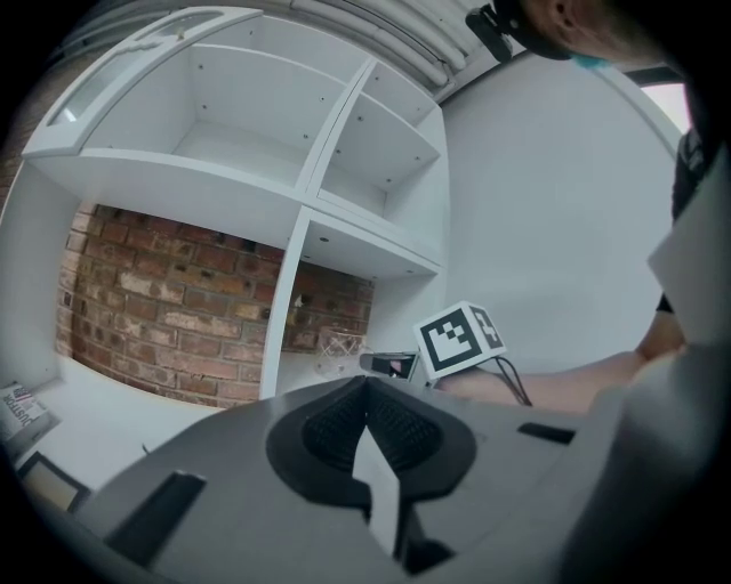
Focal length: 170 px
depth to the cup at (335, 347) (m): 0.284
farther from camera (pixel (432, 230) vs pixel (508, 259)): pixel (508, 259)
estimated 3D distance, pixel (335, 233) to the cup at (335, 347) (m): 0.185
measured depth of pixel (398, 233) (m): 0.275
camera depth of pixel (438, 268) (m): 0.329
